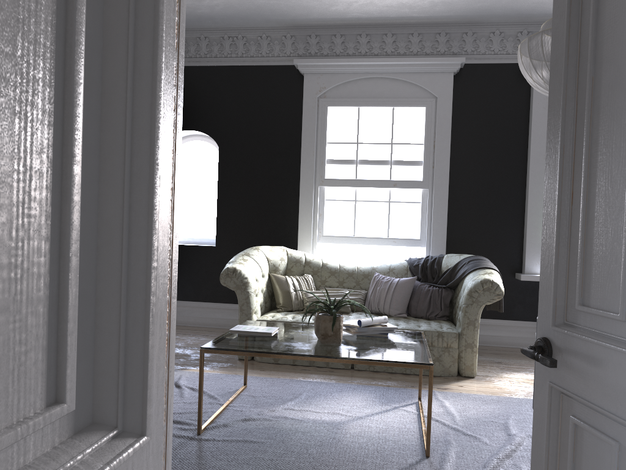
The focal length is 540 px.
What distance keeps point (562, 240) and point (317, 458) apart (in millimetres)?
2131

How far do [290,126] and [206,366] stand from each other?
3357mm

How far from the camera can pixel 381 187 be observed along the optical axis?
22.2 feet

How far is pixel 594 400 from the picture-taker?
1.39 metres

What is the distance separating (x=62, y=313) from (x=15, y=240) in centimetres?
10

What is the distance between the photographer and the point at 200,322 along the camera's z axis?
722 centimetres

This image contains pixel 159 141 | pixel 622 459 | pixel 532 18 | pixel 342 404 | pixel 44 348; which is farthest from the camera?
pixel 532 18

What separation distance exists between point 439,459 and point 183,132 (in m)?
5.59

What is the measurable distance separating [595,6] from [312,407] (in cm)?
328

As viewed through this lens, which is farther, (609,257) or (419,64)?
(419,64)

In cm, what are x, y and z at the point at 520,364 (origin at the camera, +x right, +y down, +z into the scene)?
(220, 126, 575)

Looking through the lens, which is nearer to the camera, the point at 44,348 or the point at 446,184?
the point at 44,348

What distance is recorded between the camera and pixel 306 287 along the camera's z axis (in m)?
6.05

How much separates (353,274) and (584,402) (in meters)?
4.86

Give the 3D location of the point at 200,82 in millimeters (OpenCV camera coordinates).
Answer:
(-1497, -2160, 7195)

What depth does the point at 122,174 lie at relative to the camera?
2.11 feet

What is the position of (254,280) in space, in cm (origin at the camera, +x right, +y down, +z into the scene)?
(-60, 36, 559)

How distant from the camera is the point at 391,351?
3.51 meters

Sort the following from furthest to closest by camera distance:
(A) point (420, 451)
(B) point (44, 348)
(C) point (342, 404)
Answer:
(C) point (342, 404), (A) point (420, 451), (B) point (44, 348)

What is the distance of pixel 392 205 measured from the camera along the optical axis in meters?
6.82

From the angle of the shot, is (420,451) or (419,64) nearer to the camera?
(420,451)

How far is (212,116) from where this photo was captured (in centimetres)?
718

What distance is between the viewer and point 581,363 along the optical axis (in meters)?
1.45
